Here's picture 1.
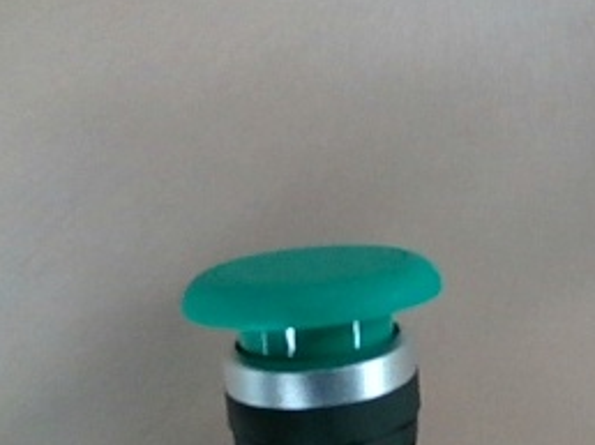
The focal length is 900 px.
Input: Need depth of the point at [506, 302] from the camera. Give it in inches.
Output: 10.9 inches
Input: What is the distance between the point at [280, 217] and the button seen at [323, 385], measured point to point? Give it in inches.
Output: 6.0 inches
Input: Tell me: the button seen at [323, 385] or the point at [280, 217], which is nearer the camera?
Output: the button seen at [323, 385]
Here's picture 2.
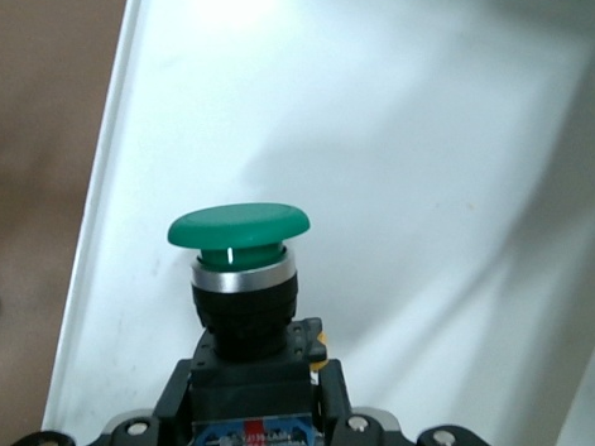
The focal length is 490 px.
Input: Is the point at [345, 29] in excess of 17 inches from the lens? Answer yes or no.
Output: no
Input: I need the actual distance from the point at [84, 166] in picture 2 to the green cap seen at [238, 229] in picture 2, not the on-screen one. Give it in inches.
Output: 5.9 inches
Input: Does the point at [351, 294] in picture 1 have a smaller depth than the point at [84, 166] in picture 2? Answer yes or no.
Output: yes
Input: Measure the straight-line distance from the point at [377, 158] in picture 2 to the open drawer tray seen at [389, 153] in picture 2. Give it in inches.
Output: 0.3 inches
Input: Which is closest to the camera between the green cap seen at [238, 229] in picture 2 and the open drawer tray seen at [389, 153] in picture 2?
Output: the green cap
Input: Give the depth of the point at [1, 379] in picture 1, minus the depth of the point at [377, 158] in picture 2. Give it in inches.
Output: 2.3 inches
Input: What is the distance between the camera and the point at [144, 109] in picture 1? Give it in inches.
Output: 10.8 inches
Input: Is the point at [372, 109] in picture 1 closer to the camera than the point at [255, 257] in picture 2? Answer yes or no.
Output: no
